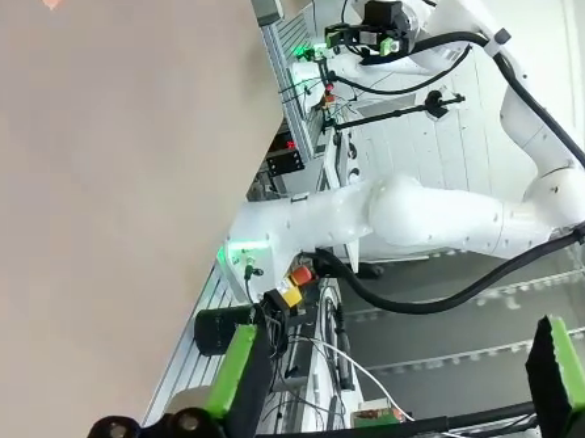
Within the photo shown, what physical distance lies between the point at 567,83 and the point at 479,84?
0.701 metres

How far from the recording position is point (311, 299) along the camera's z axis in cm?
124.9

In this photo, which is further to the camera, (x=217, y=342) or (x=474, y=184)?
(x=474, y=184)

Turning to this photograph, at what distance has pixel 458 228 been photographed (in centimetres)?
81.4

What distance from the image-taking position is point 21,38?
279mm

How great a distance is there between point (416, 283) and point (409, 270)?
6.78 inches

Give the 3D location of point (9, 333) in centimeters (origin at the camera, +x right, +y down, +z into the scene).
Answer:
(-16.6, 6.9, 24.1)

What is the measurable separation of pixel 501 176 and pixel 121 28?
362.6 cm

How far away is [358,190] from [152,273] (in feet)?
1.766

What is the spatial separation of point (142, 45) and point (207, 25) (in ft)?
0.728

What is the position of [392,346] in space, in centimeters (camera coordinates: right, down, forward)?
(78.6, 100.2, 358.0)

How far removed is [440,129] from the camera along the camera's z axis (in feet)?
11.249

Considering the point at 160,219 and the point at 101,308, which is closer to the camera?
the point at 101,308

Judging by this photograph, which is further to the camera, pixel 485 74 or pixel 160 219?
pixel 485 74

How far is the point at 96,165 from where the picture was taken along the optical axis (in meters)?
0.358

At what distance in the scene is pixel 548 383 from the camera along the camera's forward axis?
107mm

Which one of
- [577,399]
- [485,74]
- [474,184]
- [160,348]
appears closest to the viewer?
[577,399]

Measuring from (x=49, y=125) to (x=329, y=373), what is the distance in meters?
1.002

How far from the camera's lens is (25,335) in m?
0.253

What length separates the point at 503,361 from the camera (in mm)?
3153

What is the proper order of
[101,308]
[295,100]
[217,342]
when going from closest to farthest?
[101,308] < [217,342] < [295,100]

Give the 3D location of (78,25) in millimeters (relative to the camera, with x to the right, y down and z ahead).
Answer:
(-179, -161, 346)

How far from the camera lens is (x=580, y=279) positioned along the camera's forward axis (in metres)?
3.396
